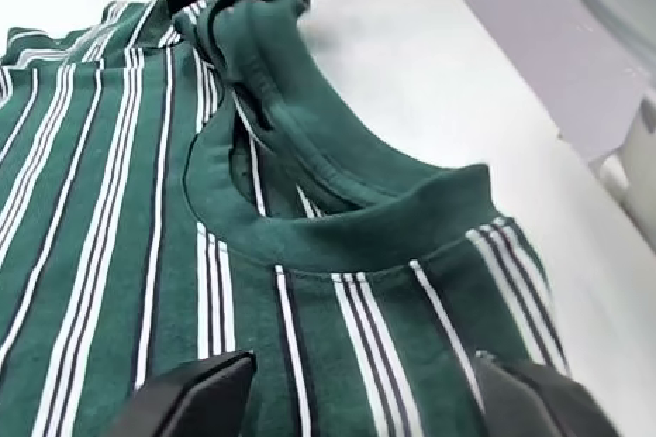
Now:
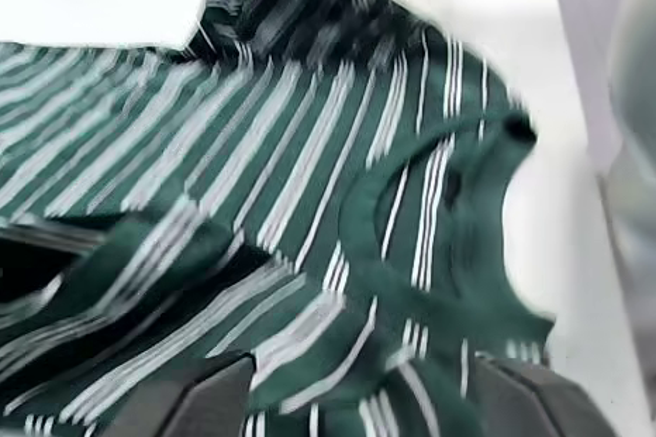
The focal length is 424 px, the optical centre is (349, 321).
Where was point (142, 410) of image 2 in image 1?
on the gripper
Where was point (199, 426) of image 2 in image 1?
on the gripper
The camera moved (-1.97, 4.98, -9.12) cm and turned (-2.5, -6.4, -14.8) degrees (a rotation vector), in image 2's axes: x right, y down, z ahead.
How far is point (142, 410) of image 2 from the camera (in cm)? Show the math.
In image 1: it moves with the camera, so can't triangulate
Depth by eye ≈ 6.8 cm
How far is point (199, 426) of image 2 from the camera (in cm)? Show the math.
In image 1: it moves with the camera, so can't triangulate
Depth by eye ≈ 7.1 cm
